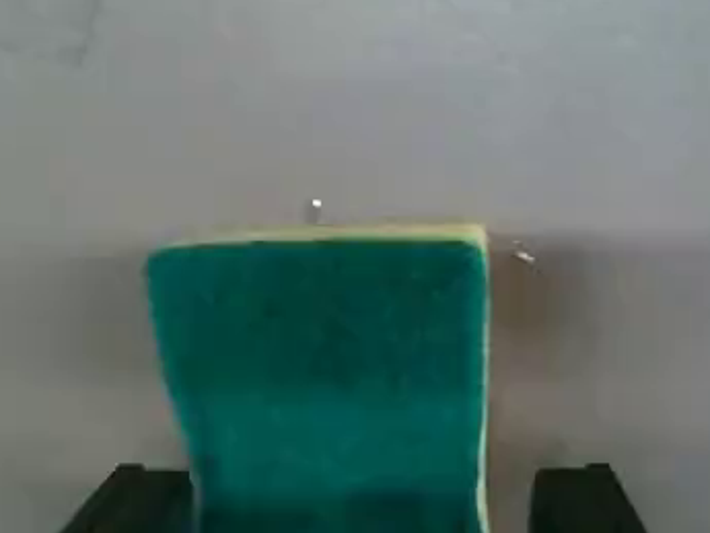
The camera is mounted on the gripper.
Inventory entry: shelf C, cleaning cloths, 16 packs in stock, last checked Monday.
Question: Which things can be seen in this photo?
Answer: Green and yellow sponge, two black gripper fingertips, grey surface

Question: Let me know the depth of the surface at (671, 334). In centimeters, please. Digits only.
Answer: 17.6

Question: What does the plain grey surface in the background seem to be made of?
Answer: Smooth, slightly shiny metal

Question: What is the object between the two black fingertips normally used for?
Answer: It is normally used for scrubbing and cleaning dishes or surfaces.

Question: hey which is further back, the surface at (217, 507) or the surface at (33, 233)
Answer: surface at (33, 233)

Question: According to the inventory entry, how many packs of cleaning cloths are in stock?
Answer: There are 16 packs of cleaning cloths in stock.

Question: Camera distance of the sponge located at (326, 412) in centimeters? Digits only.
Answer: 16.1

